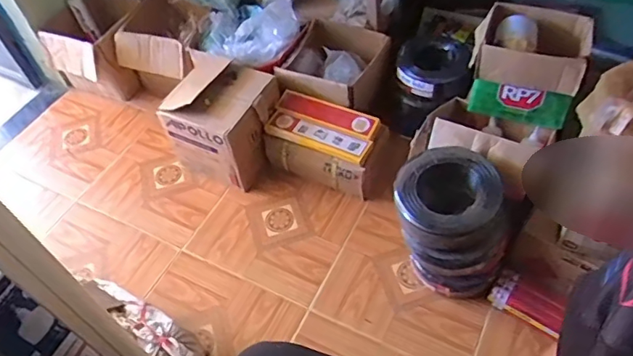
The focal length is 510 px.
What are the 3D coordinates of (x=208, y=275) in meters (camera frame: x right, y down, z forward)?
(-0.287, 0.260, 1.364)

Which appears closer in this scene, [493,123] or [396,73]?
[493,123]

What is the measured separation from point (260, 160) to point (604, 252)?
902 mm

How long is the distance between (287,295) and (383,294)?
0.247 metres

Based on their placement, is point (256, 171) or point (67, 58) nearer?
point (256, 171)

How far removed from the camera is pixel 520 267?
1255mm

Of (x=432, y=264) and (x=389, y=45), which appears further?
(x=389, y=45)

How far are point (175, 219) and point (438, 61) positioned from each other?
2.964 feet

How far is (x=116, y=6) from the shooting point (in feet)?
6.094

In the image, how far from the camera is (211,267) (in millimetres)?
1379

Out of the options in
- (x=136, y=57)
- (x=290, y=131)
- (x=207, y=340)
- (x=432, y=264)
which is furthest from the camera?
(x=136, y=57)

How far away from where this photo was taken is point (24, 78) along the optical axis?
1.969m

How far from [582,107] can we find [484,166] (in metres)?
0.224

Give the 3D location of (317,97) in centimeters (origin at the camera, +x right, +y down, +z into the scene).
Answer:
(0.3, -23.5, 150.1)

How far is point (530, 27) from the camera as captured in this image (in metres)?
1.217

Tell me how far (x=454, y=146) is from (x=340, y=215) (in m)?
0.406

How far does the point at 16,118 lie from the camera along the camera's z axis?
2.266 metres

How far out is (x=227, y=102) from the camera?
1400 millimetres

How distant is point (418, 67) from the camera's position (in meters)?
1.504

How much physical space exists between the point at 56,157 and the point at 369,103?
40.61 inches

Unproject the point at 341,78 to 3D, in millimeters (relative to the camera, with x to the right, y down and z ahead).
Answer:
(78, -310, 1593)

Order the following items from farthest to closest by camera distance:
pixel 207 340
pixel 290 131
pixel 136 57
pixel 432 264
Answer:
1. pixel 136 57
2. pixel 290 131
3. pixel 207 340
4. pixel 432 264

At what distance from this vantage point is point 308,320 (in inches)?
50.34
